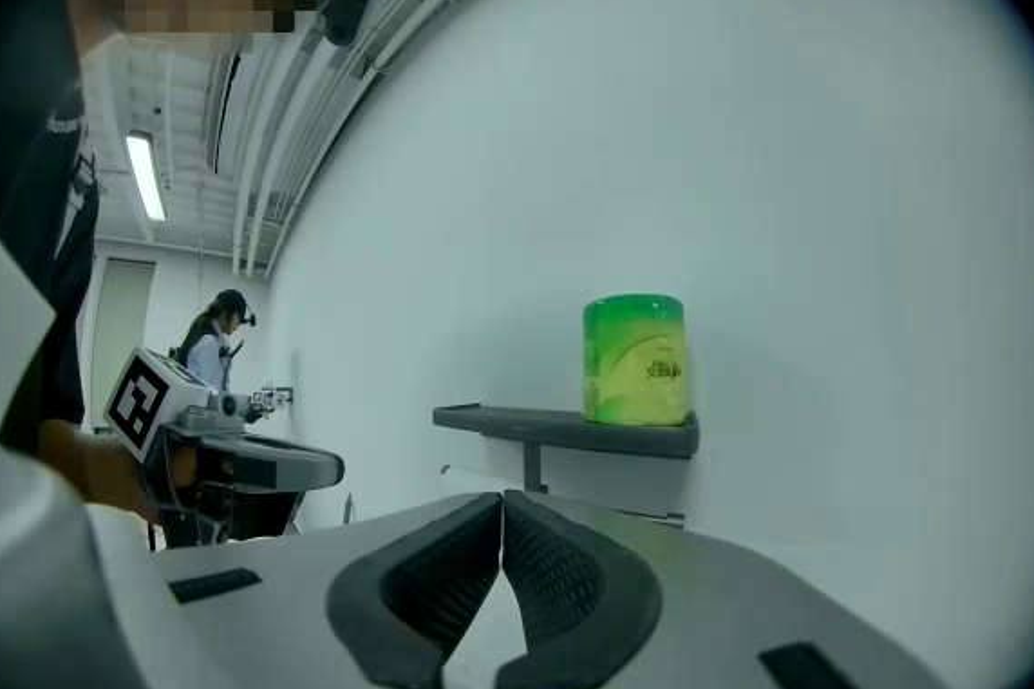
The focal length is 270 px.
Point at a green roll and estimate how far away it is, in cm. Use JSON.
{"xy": [635, 333], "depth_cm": 21.0}
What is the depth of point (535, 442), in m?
0.25
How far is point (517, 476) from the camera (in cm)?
38.0
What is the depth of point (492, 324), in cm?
43.3
